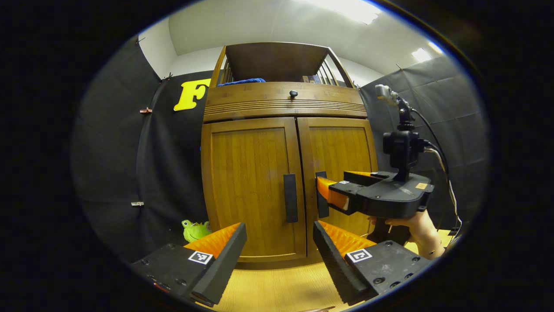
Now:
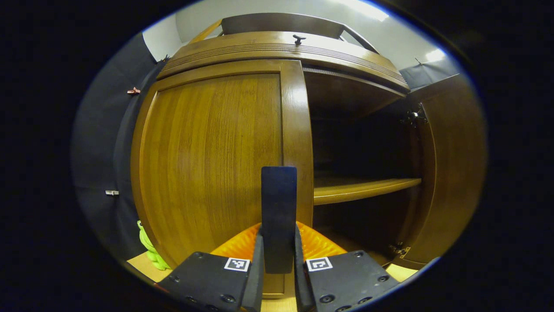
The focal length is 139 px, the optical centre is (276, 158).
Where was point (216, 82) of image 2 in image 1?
[252, 134]
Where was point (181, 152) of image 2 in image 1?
[240, 171]
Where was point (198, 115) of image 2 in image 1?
[247, 153]
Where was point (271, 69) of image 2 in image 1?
[280, 126]
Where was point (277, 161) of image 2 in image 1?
[286, 173]
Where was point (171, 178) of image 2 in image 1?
[235, 184]
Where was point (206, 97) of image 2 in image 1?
[249, 143]
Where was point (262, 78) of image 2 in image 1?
[276, 132]
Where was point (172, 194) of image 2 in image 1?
[236, 192]
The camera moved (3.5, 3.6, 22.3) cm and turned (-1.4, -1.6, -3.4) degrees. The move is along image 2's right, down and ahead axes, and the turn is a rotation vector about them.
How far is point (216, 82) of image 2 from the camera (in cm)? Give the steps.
Same point in image 1: (252, 134)
Lens distortion: too large to triangulate
Depth ≈ 16.4 cm
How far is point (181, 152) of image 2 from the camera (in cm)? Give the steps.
Same point in image 1: (240, 171)
Lens distortion: too large to triangulate
Depth ≈ 15.2 cm
